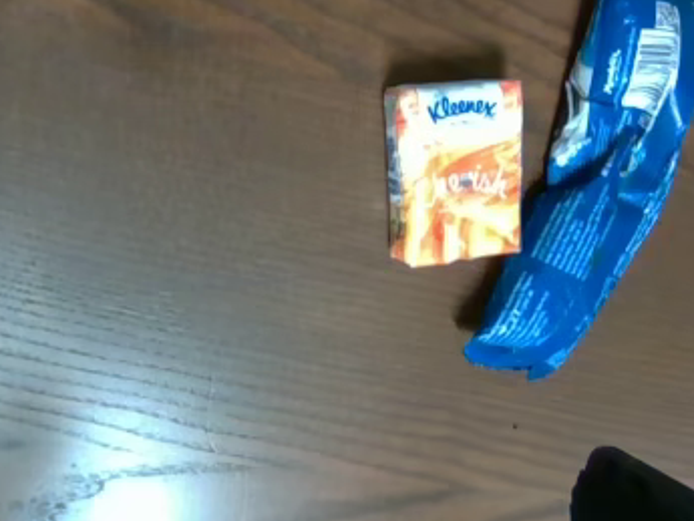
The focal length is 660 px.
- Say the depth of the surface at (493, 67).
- around 30 cm
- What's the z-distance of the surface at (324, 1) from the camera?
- around 27 cm
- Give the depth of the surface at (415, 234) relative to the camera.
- around 28 cm
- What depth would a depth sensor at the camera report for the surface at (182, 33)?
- around 25 cm
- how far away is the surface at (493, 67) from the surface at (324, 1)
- around 8 cm
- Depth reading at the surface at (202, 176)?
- around 27 cm
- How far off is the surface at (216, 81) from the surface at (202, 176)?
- around 4 cm
